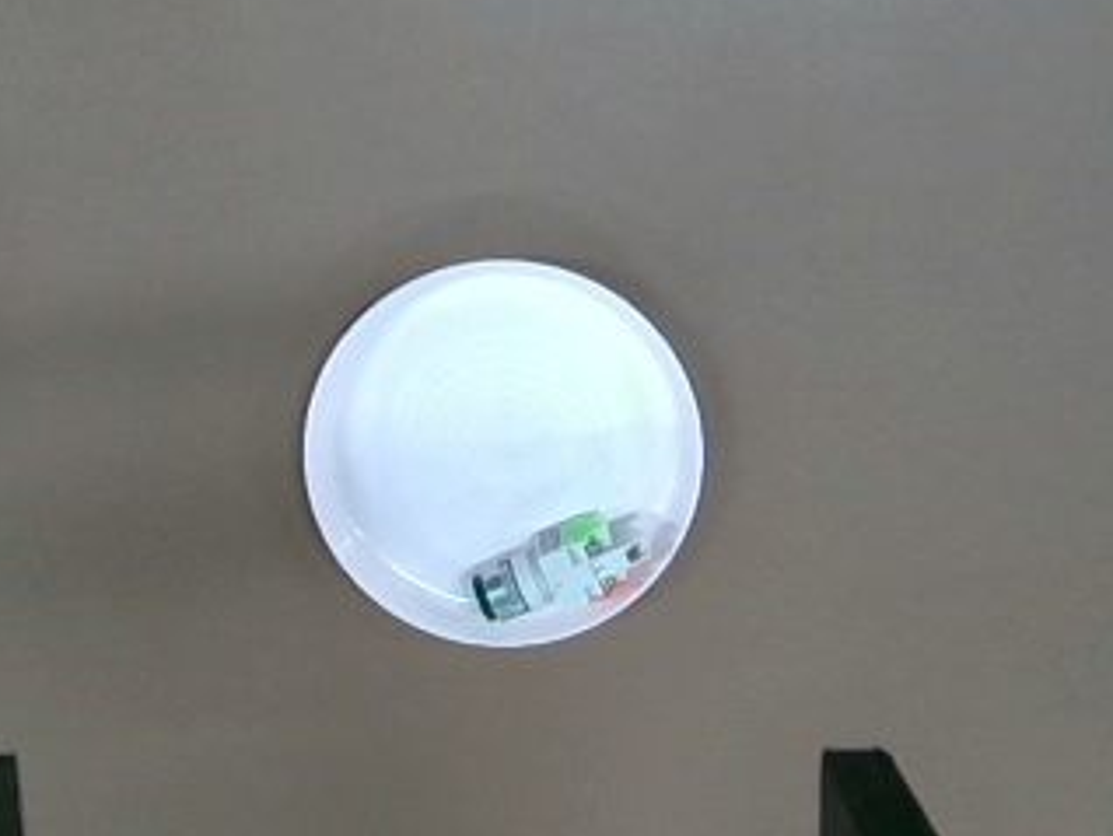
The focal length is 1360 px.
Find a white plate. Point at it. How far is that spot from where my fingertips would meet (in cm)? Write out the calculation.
Where the fingertips would meet: at (422, 778), depth ≈ 16.4 cm
White plate: at (498, 400), depth ≈ 63.3 cm
Forward = object depth - fingertip depth = 63.3 - 16.4 = 46.9 cm
Right of the fingertips ≈ 0.5 cm
Down from the fingertips ≈ -0.6 cm
Straight-line distance = sqrt(forward^2 + right^2 + down^2) = sqrt(46.9^2 + 0.5^2 + (-0.6)^2) = 46.9 cm
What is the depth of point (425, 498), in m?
0.640
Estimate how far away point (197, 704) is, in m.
0.665
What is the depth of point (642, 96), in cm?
61.5
